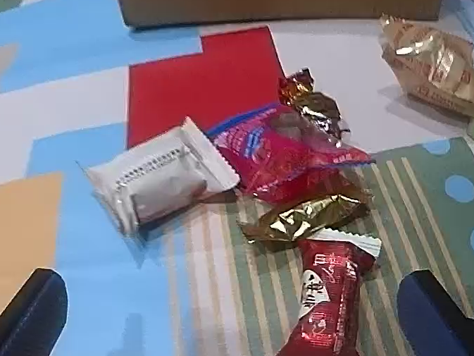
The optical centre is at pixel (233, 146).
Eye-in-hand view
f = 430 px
What would the coordinates of the white pouch be in the camera's reference frame (x right, y down, z forward), in cm?
Answer: (-3.1, 1.0, 18.6)
